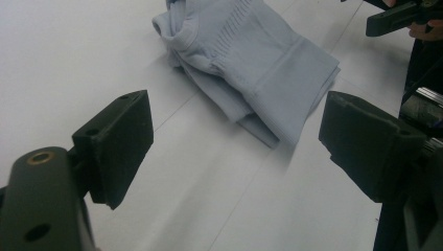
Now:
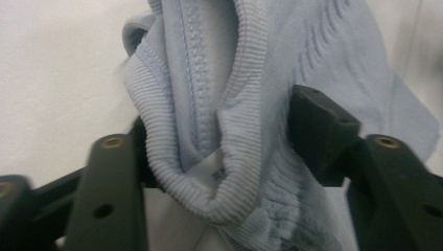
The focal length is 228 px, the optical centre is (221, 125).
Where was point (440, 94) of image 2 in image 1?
[367, 60]
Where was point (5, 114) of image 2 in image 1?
[124, 52]
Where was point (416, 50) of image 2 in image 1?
[347, 37]
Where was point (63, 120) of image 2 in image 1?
[141, 55]
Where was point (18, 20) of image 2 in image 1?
[128, 28]
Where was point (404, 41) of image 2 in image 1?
[337, 32]
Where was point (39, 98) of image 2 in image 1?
[134, 49]
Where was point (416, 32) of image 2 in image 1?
[348, 28]
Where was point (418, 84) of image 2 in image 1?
[346, 54]
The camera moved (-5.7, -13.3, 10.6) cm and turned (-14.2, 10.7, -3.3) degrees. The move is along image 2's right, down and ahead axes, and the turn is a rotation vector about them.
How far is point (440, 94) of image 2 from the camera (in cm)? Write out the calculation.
Same point in image 1: (367, 60)
Lens distortion: small
Without the rotation = (367, 60) rotated by (14.2, -10.7, 3.3) degrees = (328, 11)
Shift in x = 328 − 440 = -112 px
Pixels from centre = 328 − 221 = 107 px
Depth = (focal length × move right − pixels from centre × move ahead) / shift = (228 × (-5.7) − 107 × 10.6) / (-112) = (-1299.6 − 1134.2) / (-112) = -2433.8 / (-112) = 21.7 cm
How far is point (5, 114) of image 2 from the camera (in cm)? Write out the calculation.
Same point in image 1: (124, 52)
Lens distortion: small
Without the rotation = (124, 52) rotated by (14.2, -10.7, 3.3) degrees = (58, -39)
Shift in y = -39 − 114 = -153 px
Pixels from centre = -39 − 125 = -164 px
Depth = (focal length × move down − pixels from centre × move ahead) / shift = (228 × (-13.3) − (-164) × 10.6) / (-153) = (-3032.4 − (-1738.4)) / (-153) = -1294 / (-153) = 8.5 cm
